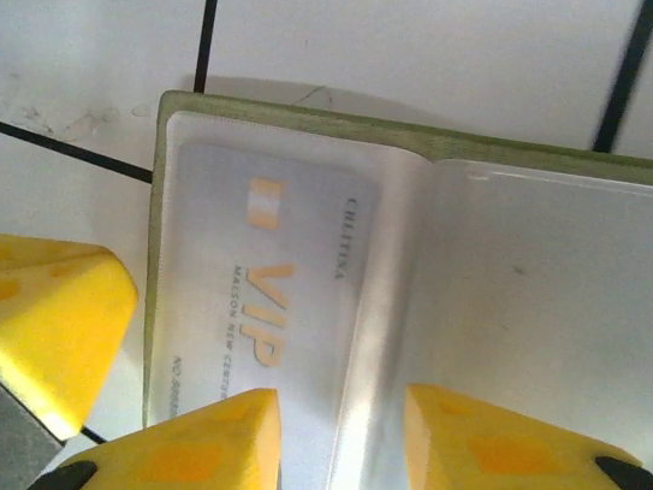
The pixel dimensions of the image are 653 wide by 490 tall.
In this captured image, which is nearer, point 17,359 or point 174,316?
point 17,359

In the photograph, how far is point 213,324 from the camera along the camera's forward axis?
122 mm

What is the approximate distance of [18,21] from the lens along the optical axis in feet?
0.52

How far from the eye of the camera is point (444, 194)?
9.3 cm

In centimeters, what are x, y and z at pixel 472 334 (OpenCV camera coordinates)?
(2.9, 1.8, 9.5)

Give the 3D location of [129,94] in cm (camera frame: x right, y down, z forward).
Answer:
(-5.9, -4.5, 14.1)

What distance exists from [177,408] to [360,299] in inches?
2.60

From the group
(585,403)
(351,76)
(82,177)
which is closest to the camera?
(585,403)

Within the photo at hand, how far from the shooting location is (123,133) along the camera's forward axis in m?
0.14

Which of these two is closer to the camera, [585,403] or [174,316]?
[585,403]

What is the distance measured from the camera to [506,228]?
0.09 metres

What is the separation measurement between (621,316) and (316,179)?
0.06 m

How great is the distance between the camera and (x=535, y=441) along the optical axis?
2.69 inches

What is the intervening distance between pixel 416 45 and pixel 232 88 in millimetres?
50

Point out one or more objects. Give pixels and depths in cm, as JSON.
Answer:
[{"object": "card holder", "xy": [546, 305], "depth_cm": 8.8}, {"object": "vip card", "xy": [262, 293], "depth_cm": 11.4}]

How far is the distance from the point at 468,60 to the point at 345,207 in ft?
0.13

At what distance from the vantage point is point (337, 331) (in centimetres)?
10.7

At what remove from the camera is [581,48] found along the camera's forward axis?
8.9 centimetres
